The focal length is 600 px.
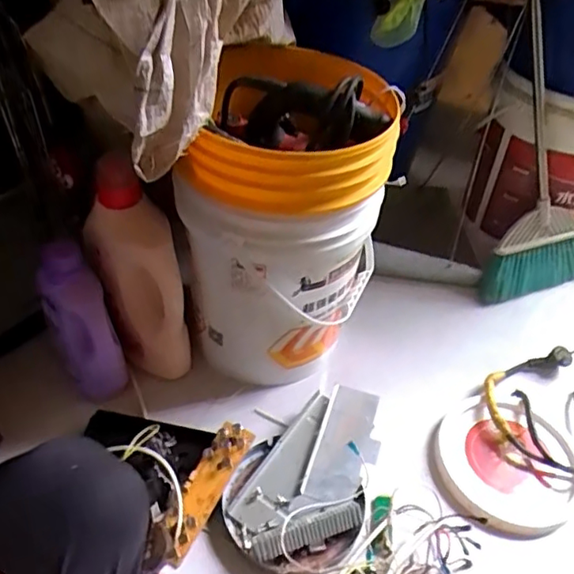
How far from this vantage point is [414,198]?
1373 mm

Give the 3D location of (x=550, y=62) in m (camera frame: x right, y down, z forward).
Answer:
(0.455, -0.388, 1.029)

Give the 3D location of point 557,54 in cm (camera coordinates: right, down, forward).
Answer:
(46.2, -39.6, 101.9)

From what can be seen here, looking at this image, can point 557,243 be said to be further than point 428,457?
Yes

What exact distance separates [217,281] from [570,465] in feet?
2.012

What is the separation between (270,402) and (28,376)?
39.3 cm

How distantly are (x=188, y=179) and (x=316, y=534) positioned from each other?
1.651ft

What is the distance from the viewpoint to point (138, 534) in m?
0.418

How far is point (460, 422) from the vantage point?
3.198 ft

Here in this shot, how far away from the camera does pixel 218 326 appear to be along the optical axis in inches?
37.06

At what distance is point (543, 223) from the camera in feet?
3.886

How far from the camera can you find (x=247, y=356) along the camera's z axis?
971 millimetres

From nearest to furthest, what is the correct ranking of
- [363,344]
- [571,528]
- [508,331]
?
[571,528], [363,344], [508,331]

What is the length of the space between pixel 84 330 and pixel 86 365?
6.4 centimetres

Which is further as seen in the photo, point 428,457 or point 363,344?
point 363,344

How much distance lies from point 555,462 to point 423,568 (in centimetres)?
28.4

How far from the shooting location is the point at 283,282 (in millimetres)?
847

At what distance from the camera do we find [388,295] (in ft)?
3.659

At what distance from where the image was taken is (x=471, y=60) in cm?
137.6

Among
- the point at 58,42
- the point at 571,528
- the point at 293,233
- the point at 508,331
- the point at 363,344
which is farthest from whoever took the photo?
the point at 508,331

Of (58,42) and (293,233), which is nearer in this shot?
(58,42)

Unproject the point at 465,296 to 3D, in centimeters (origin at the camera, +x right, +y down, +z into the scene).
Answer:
(36.1, 1.8, 120.9)

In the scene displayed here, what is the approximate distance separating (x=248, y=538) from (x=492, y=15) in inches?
46.05
